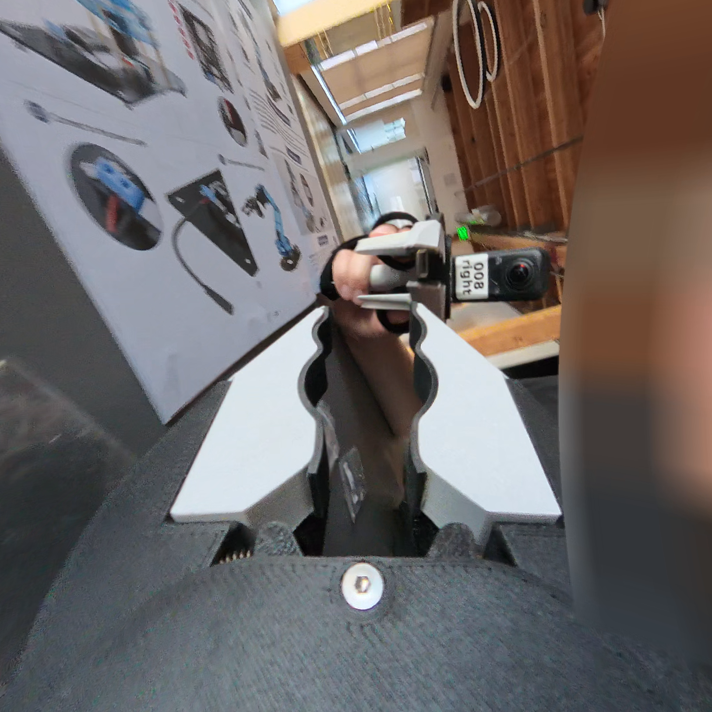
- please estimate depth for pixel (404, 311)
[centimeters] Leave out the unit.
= 25.1
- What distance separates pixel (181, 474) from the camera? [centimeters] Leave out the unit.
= 7.3
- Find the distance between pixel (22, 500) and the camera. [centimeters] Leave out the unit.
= 7.8
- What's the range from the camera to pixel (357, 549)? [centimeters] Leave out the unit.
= 25.5
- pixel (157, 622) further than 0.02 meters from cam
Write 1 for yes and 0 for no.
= 1
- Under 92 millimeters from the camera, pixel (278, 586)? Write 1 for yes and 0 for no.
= 1
